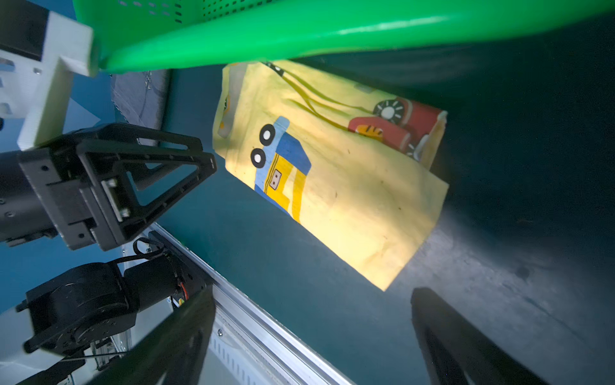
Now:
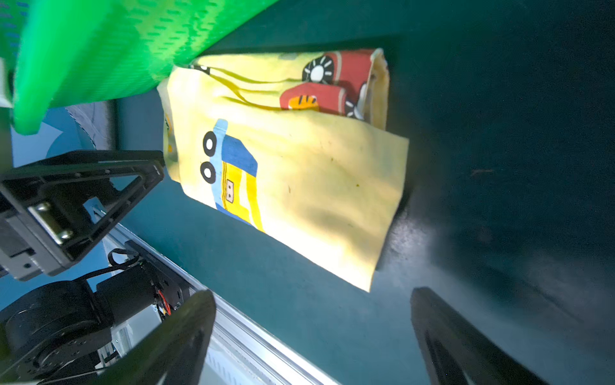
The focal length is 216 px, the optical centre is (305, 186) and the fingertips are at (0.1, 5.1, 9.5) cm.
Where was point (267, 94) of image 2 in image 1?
[337, 113]
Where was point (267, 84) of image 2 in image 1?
[338, 104]
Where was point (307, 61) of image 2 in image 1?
[380, 99]
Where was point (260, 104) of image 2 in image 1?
[328, 118]
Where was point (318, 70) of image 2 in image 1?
[389, 110]
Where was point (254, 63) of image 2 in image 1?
[329, 82]
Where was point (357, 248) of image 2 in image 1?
[386, 255]
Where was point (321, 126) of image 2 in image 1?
[382, 155]
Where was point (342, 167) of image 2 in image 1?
[389, 191]
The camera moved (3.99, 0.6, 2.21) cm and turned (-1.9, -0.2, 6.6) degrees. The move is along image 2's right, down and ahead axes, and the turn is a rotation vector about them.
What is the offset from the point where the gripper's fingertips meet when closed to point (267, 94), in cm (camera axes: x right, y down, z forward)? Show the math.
Same point in image 1: (337, 113)
Lens distortion: small
With the camera's turn undone = (337, 113) rotated by (1.9, 0.2, -6.6) degrees = (329, 102)
Disparity in x = 329 − 267 = 62 px
Pixels from centre = 329 − 305 = 24 px
Depth = (focal length × move right − pixels from centre × move ahead) ÷ disparity = (216 × 3.99 − 24 × 2.21) ÷ 62 = (861.84 − 53.04) ÷ 62 = 808.8 ÷ 62 = 13.0 cm
Right of the camera ≈ -2.3 cm
Down from the camera ≈ -5.2 cm
Offset = (right, down, depth) − fingertips = (-2.3, -5.2, 13.0) − (0.1, 5.1, 9.5) = (-2.4, -10.3, 3.5) cm
Between the fingers? no
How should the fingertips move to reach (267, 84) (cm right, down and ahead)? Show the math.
Same point in image 1: (338, 104)
Lens distortion: small
With the camera's turn undone = (338, 104) rotated by (1.9, 0.2, -6.6) degrees = (329, 92)
Disparity in x = 329 − 267 = 62 px
Pixels from centre = 329 − 305 = 24 px
Depth = (focal length × move right − pixels from centre × move ahead) ÷ disparity = (216 × 3.99 − 24 × 2.21) ÷ 62 = (861.84 − 53.04) ÷ 62 = 808.8 ÷ 62 = 13.0 cm
Right of the camera ≈ -2.3 cm
Down from the camera ≈ -5.8 cm
Offset = (right, down, depth) − fingertips = (-2.3, -5.8, 13.0) − (0.1, 5.1, 9.5) = (-2.4, -10.9, 3.5) cm
Between the fingers? no
